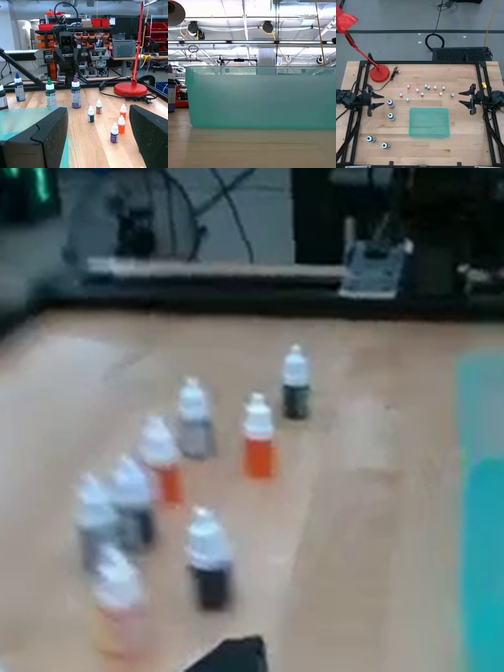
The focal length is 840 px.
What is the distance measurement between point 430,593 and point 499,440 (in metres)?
0.148

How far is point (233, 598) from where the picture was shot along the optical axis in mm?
393

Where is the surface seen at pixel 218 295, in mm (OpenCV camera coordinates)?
(-29, -112, 790)

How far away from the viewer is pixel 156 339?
0.733 metres

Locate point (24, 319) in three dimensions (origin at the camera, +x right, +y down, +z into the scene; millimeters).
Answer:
(-203, -89, 788)

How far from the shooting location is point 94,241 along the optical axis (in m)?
3.527

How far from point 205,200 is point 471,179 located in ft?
9.727

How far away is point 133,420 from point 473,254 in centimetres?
35.9

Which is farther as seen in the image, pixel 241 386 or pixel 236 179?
pixel 236 179

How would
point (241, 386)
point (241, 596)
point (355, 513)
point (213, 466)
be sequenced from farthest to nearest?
point (241, 386) > point (213, 466) > point (355, 513) > point (241, 596)

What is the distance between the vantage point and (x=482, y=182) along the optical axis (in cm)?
68.9

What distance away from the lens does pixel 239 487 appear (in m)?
0.492

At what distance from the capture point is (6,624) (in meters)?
0.389

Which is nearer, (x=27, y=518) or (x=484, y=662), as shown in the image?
(x=484, y=662)

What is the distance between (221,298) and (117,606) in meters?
0.473

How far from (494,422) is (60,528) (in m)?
0.259

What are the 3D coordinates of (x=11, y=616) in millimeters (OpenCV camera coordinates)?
(-111, 92, 393)

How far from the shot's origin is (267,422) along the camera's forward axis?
49.8 centimetres

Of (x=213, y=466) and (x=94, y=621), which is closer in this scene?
(x=94, y=621)

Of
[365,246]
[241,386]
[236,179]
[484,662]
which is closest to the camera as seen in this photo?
[484,662]

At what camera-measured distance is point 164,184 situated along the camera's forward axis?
3.506m

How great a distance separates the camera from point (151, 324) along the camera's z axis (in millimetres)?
771

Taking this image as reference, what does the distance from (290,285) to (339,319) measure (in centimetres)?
7.0
